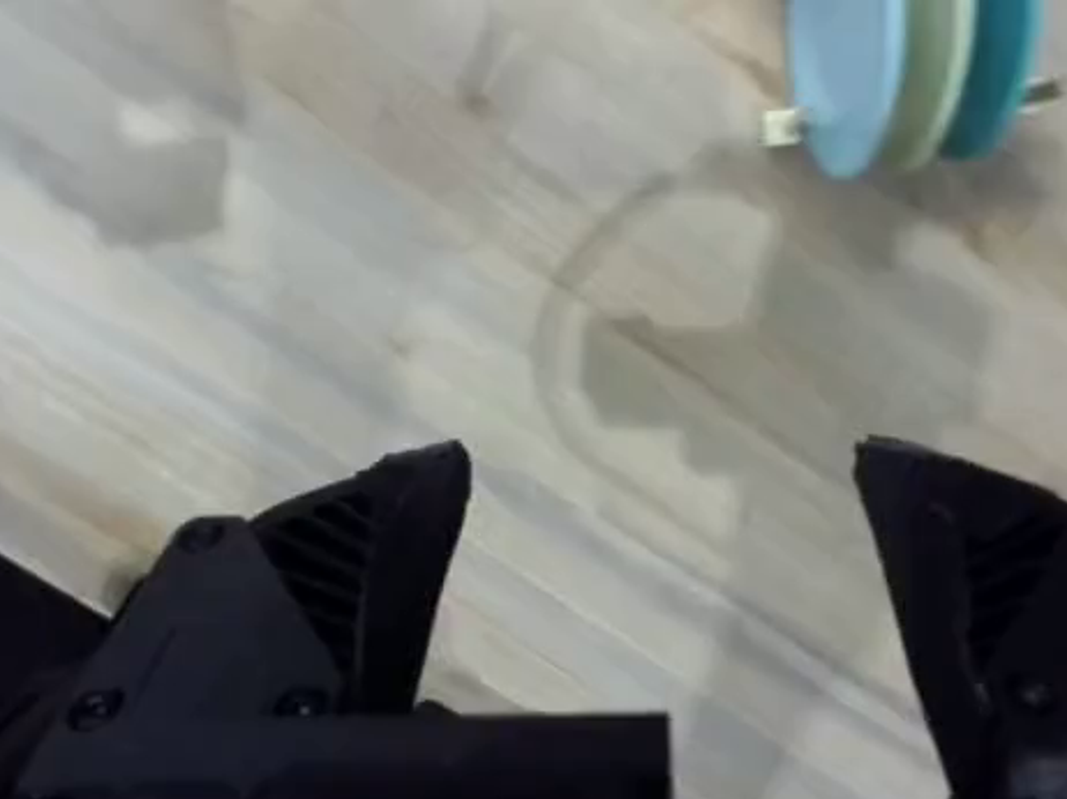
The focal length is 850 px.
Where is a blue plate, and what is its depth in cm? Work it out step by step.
Position in the image: (998, 105)
Opposite edges: (969, 72), (1024, 87)
Size in the image = √((1024 - 969)² + (87 - 72)²) = 57 px
Physical size ≈ 2.0 cm
Depth = focal length · physical size / size in the image = 850 · 2.0 / 57 = 29.8 cm
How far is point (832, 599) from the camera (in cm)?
46.8
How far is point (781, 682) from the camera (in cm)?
48.3
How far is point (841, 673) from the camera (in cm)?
48.0
